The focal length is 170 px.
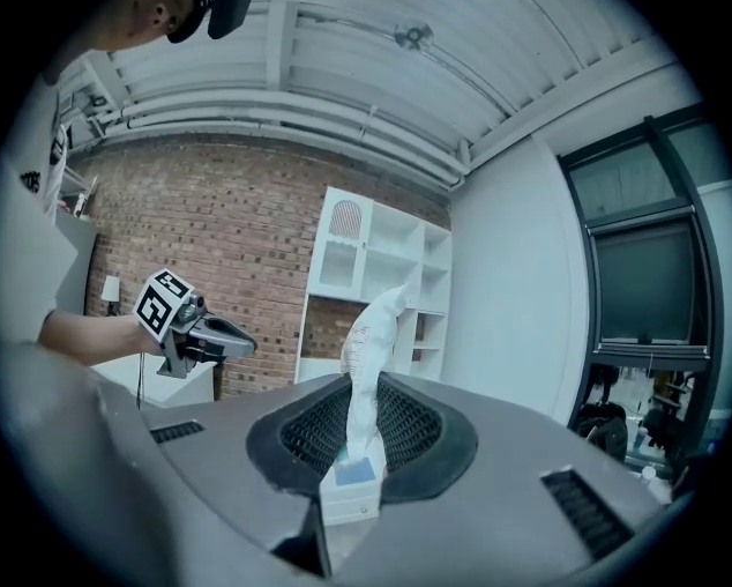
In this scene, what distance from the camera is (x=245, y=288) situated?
1069 mm

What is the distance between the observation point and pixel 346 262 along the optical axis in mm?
1085

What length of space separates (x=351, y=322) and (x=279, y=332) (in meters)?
0.524

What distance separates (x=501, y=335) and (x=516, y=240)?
2.318 feet

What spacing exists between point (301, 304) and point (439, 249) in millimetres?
1185

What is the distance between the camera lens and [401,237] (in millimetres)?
1391

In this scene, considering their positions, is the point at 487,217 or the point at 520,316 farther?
the point at 487,217

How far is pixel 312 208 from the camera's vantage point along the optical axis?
4.079 feet

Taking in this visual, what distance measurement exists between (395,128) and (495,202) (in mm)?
1027

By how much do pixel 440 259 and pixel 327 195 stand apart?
0.993 meters

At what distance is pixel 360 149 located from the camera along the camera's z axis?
1.250 metres

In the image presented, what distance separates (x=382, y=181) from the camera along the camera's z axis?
1469 millimetres

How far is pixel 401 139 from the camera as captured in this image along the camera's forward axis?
1080 millimetres

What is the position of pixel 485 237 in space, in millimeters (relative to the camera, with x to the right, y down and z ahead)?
(1028, -479, 1296)

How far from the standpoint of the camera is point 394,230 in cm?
135.8

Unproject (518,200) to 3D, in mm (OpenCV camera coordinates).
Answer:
(1191, -717, 1003)

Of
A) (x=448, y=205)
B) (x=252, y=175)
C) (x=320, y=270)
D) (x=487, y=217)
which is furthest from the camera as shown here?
(x=448, y=205)

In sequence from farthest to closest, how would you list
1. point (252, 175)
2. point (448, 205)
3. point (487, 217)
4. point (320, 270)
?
point (448, 205) > point (487, 217) > point (252, 175) > point (320, 270)

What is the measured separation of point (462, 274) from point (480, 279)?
0.681ft

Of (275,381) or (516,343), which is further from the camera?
(275,381)

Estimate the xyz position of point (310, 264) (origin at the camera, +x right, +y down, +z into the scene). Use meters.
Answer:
(-0.408, -0.214, 1.229)

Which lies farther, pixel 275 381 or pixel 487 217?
pixel 487 217

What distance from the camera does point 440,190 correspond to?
5.598 feet
